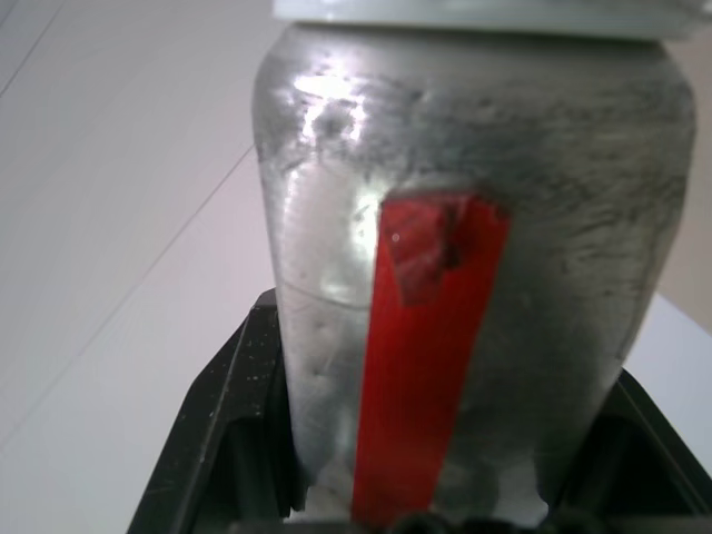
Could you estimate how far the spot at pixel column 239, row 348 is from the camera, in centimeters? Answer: roughly 6.8 cm
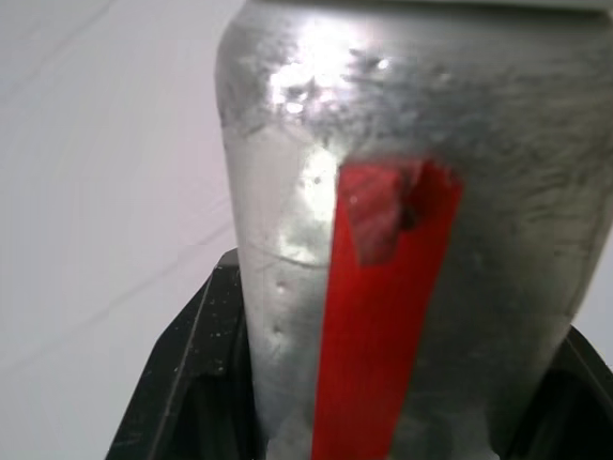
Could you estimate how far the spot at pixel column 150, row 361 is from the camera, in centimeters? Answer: roughly 6.3 cm
